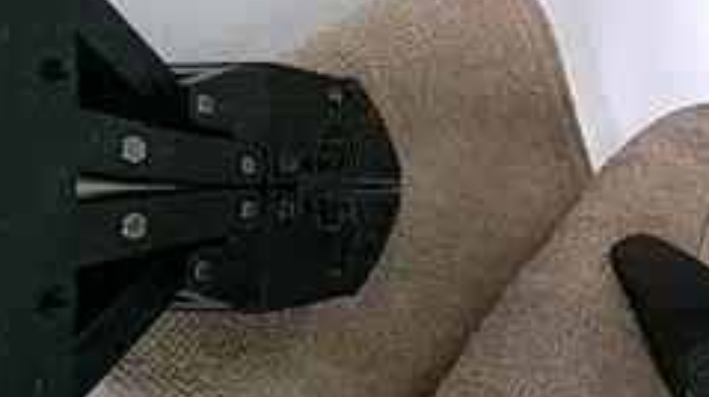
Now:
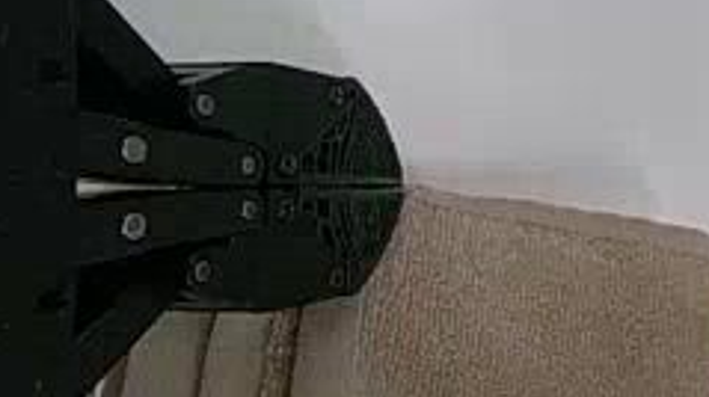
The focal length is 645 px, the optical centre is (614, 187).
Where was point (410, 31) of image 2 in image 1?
out of view
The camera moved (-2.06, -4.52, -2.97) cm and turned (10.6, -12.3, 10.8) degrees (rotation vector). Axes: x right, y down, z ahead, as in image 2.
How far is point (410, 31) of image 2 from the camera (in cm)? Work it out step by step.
In image 1: out of view, so can't triangulate
Depth by eye: about 24.1 cm
